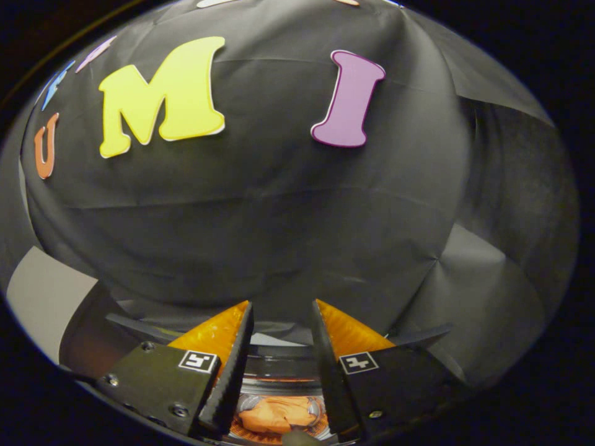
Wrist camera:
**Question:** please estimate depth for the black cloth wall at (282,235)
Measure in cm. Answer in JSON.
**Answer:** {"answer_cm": 50.7}

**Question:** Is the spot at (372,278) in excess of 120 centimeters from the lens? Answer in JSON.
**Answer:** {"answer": false}

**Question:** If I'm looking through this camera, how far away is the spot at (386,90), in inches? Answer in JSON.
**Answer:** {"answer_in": 12.1}

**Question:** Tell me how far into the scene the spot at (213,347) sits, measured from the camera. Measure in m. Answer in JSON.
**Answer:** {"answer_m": 0.075}

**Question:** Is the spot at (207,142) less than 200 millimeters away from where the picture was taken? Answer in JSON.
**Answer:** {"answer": false}

